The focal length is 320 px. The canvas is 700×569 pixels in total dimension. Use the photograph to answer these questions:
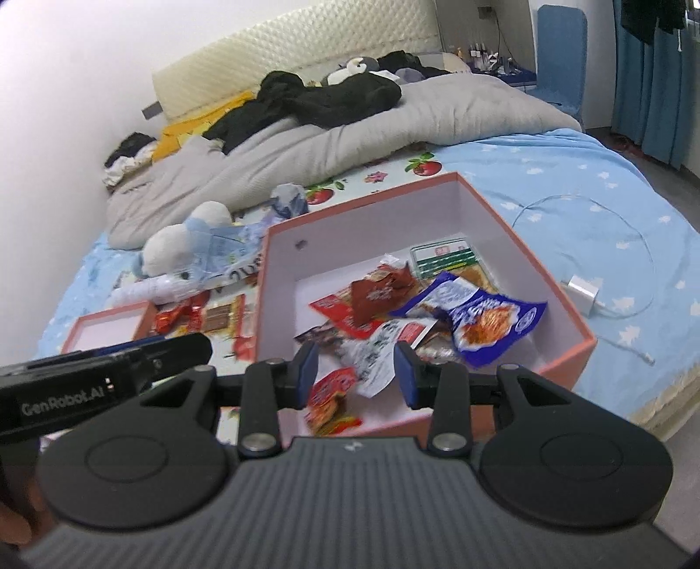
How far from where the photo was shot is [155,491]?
3.7 centimetres

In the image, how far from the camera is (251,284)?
0.586 m

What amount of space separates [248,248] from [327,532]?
0.622 meters

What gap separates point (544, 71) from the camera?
4.301 ft

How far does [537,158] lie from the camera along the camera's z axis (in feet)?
2.121

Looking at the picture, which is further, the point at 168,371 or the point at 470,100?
the point at 470,100

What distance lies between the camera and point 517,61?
1.504 meters

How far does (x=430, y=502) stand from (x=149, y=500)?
0.046 metres

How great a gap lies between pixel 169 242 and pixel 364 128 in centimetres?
54.6

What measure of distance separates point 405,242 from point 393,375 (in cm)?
27.2

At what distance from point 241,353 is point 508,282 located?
40.3 cm

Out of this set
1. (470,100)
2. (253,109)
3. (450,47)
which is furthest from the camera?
(450,47)

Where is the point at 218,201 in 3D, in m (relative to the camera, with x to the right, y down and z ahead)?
(-0.341, -0.173, 0.751)

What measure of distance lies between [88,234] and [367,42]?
6.701 ft

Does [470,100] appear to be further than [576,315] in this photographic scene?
Yes

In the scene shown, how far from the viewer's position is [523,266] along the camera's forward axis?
0.335 metres

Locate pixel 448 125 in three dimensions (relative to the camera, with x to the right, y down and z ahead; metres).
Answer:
(0.240, -0.369, 0.746)

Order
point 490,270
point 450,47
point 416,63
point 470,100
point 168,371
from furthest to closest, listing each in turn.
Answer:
point 450,47 > point 416,63 > point 470,100 > point 490,270 > point 168,371

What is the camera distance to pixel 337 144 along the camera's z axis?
0.783 m

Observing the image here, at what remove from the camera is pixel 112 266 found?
0.834 meters

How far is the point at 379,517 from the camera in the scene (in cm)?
3.8

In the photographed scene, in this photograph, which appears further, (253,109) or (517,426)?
(253,109)

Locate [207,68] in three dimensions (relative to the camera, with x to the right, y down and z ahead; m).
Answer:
(-0.926, -1.271, 1.598)
